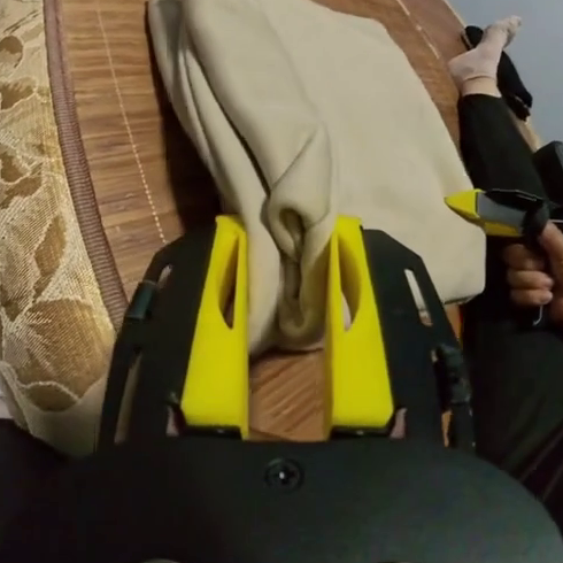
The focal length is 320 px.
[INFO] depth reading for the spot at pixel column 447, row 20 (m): 0.978
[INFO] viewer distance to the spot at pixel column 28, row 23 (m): 0.188
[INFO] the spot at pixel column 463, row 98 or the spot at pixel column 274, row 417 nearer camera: spot at pixel column 274, row 417
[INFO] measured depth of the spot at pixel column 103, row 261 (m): 0.209
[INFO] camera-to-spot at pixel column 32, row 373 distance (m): 0.189
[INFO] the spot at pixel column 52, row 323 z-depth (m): 0.191
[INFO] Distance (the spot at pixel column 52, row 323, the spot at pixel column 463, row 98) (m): 0.923
